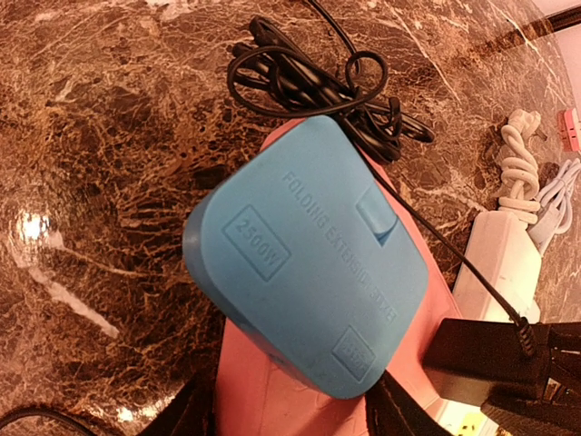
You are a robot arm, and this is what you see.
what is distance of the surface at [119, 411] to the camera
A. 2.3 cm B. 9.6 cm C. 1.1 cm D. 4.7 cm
B.
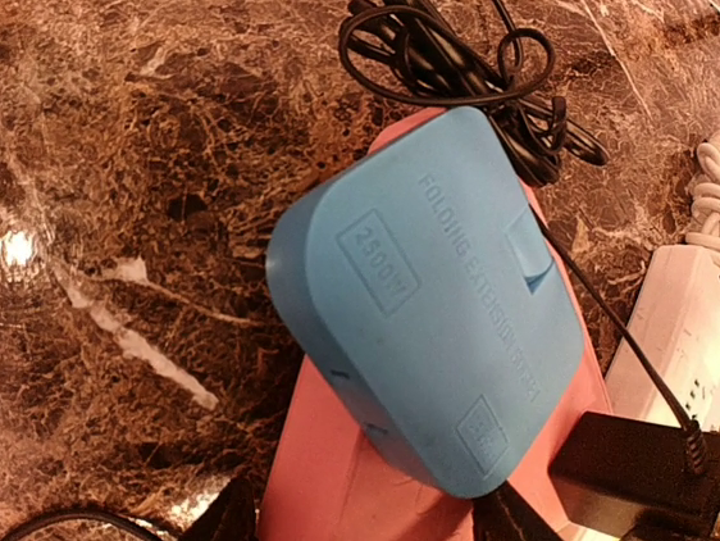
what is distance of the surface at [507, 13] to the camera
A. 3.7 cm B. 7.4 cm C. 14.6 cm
C.
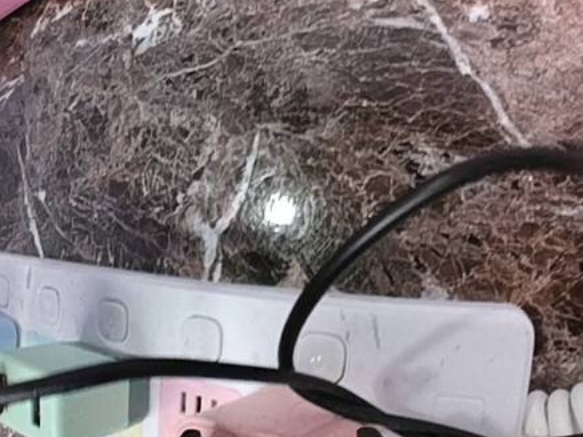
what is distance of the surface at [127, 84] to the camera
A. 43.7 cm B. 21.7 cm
B.
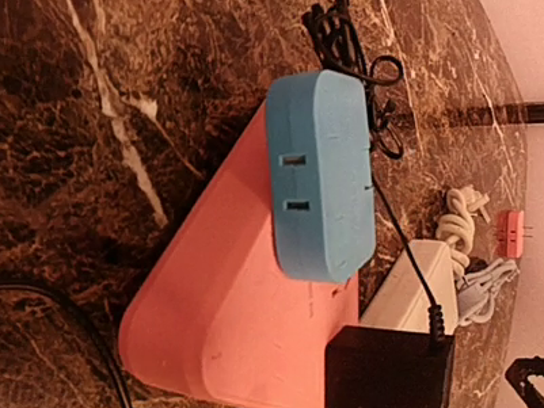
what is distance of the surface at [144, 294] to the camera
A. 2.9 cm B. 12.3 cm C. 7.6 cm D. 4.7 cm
B.
